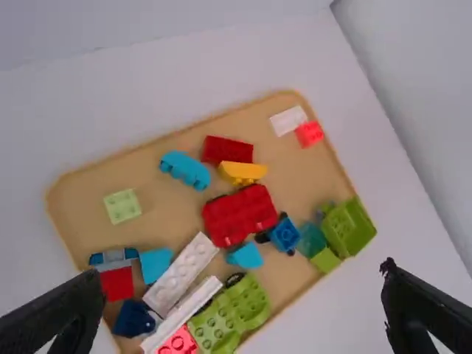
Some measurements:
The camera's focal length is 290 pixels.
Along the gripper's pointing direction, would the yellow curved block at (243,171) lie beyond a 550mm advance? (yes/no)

No.

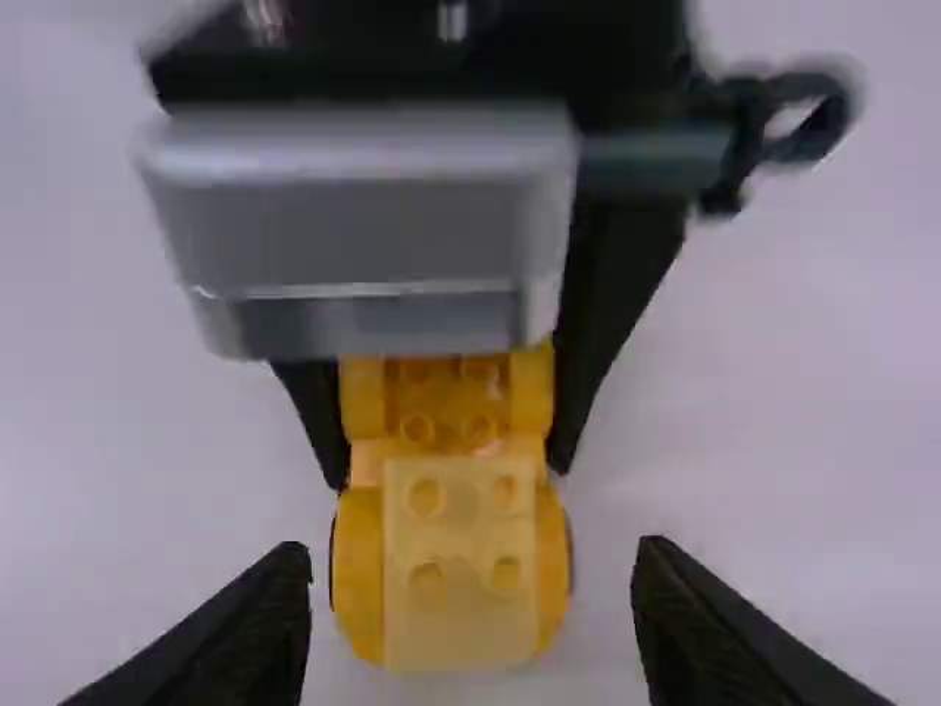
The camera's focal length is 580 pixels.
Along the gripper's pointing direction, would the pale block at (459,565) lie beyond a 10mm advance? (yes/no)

Yes.

